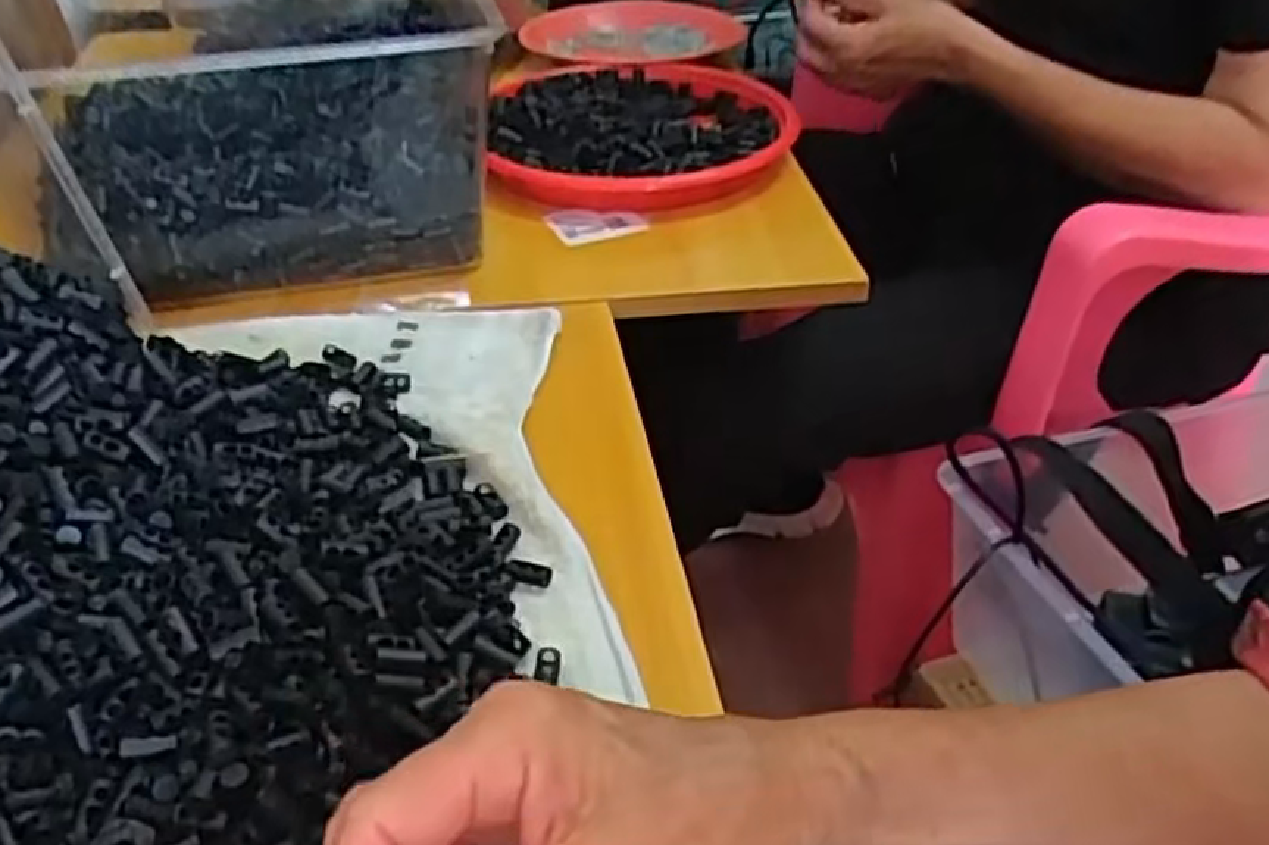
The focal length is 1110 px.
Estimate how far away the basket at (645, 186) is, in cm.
84.1
